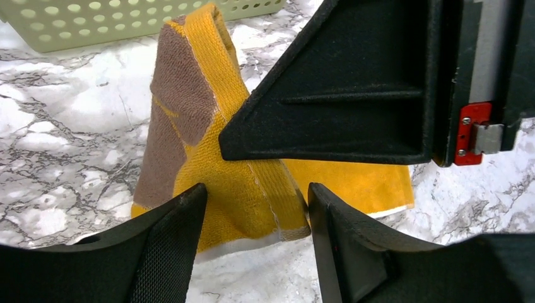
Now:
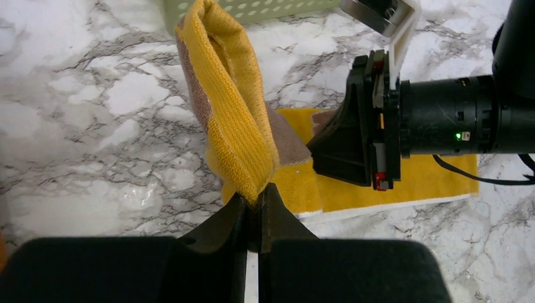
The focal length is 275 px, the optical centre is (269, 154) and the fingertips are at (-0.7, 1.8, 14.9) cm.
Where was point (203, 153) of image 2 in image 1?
[80, 186]
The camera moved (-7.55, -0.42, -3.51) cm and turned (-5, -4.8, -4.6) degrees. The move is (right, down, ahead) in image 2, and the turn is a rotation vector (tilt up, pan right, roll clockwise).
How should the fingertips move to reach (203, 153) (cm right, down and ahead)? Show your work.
Same point in image 1: (80, 186)
Lens distortion: small
Without the rotation = (80, 186) rotated by (5, 4.8, 4.6) degrees = (112, 147)
Shift in x = 112 - 203 = -91 px
Pixels from centre = 112 - 269 = -157 px
Depth = (focal length * move right - pixels from centre * move ahead) / shift = (275 * (-7.55) - (-157) * (-3.51)) / (-91) = (-2076.25 - 551.07) / (-91) = -2627.32 / (-91) = 28.9 cm
Right of the camera = (x - centre x) * depth / focal length = (203 - 269) * 28.9 / 275 = -6.9 cm
Down from the camera = (y - centre y) * depth / focal length = (153 - 154) * 28.9 / 275 = -0.1 cm
Offset = (right, down, depth) - fingertips = (-6.9, -0.1, 28.9) - (-0.7, 1.8, 14.9) = (-6.2, -1.9, 14.0) cm
If I closed now, would that point be between the fingertips? no
